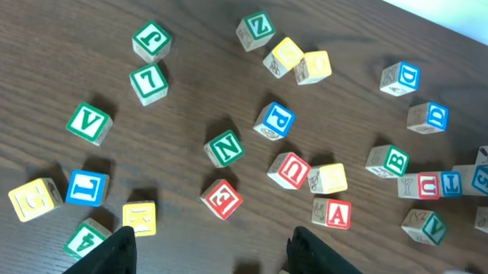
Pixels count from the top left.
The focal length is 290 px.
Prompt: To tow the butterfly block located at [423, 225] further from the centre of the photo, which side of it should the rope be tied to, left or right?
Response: right

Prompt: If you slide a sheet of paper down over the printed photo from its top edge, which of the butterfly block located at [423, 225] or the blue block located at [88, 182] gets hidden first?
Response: the blue block

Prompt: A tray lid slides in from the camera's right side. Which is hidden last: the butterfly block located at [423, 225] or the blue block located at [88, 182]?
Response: the blue block

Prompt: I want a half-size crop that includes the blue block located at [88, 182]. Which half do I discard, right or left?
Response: right

